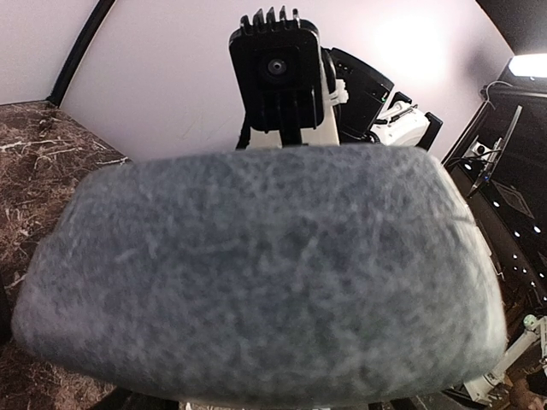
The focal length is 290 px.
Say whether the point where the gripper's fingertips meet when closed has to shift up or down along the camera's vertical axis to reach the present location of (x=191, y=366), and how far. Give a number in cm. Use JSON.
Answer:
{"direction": "up", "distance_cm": 2.8}

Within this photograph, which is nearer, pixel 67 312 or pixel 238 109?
pixel 67 312

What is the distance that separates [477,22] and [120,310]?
0.971 meters

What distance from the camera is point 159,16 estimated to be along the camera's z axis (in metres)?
0.602

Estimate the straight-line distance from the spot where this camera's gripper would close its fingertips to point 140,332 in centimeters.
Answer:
6.3

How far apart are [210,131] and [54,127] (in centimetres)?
38.3

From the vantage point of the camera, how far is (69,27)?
526 mm

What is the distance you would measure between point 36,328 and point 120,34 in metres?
0.818

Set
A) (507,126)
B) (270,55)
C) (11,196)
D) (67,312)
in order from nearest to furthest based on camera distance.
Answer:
(67,312) → (270,55) → (11,196) → (507,126)

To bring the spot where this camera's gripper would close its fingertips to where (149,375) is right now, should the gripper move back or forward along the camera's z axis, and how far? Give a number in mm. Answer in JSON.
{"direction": "back", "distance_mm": 50}

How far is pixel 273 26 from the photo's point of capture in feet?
0.322

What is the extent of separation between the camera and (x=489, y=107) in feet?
2.097

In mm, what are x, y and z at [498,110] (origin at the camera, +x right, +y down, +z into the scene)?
(659, -271, 620)

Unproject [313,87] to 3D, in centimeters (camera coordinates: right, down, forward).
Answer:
(2.0, -5.1, 11.8)

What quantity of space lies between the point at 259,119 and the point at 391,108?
348 mm

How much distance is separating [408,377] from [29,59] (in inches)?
31.47

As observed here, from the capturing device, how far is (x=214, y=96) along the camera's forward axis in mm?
676

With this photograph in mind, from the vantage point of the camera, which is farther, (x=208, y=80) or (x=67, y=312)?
(x=208, y=80)

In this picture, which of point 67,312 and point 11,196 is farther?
point 11,196

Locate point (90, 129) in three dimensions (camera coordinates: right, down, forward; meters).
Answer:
(-0.491, -0.214, 0.699)

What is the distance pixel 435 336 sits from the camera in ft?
0.135

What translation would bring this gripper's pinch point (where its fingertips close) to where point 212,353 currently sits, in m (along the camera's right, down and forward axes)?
(-0.011, -0.031, -0.050)

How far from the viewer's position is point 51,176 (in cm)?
40.9

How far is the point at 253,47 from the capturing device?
0.105 m

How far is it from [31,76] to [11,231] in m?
0.489

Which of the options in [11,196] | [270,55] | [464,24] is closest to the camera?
[270,55]

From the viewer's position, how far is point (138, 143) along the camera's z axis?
712mm
